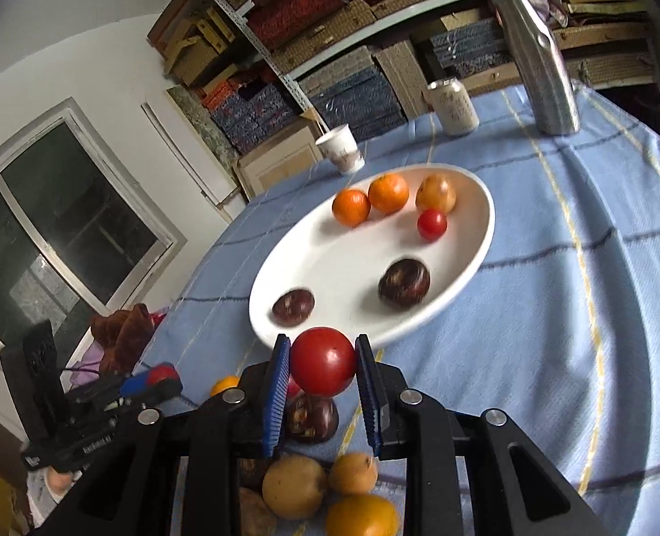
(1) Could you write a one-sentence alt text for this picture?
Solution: A black gripper holds a round item in front of an oval plate of produce on a cloth-covered table, with storage shelves behind.
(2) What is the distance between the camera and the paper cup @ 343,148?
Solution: approx. 0.491 m
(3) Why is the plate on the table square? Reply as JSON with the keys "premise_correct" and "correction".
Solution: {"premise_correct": false, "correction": "The plate isn't square; it is oval."}
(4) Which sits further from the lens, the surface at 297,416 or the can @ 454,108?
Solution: the can @ 454,108
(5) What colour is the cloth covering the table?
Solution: Blue, with yellow and dark lines
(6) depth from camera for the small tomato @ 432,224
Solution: approx. 0.233 m
